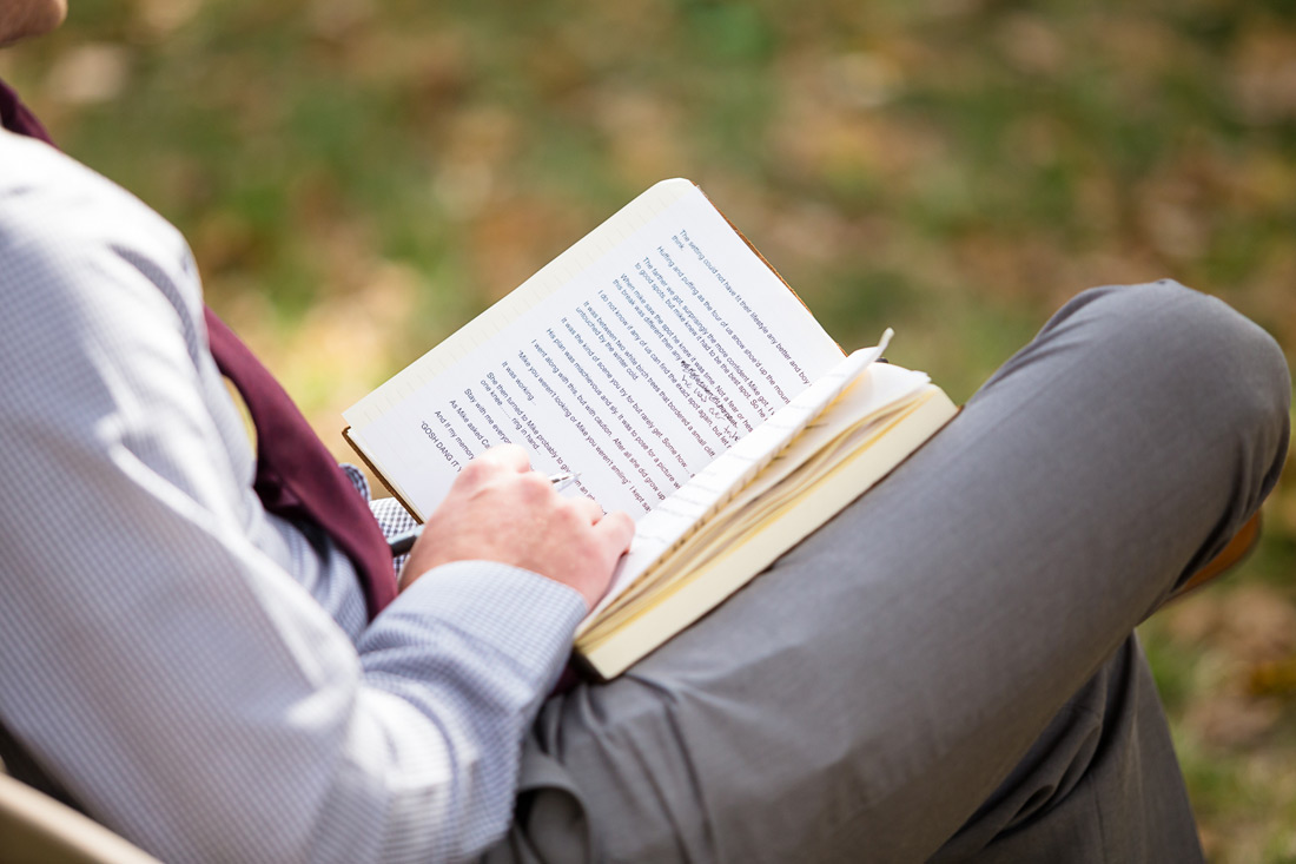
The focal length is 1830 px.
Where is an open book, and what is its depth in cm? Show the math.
Position in the image: (660, 408)
Endpoints: (359, 402), (934, 428)
Apparent size = √((934 - 359)² + (428 - 402)²) = 576 px
Actual size ≈ 31.3 cm
Depth = focal length · actual size / apparent size = 1830 · 31.3 / 576 = 99.4 cm
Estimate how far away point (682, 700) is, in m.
0.867
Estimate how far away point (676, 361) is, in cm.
99.4
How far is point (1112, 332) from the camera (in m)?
0.928
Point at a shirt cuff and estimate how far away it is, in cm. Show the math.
Position in the image: (480, 622)
Endpoints: (365, 631), (586, 613)
Apparent size = √((586 - 365)² + (631 - 613)²) = 222 px
Actual size ≈ 10.5 cm
Depth = focal length · actual size / apparent size = 1830 · 10.5 / 222 = 86.6 cm
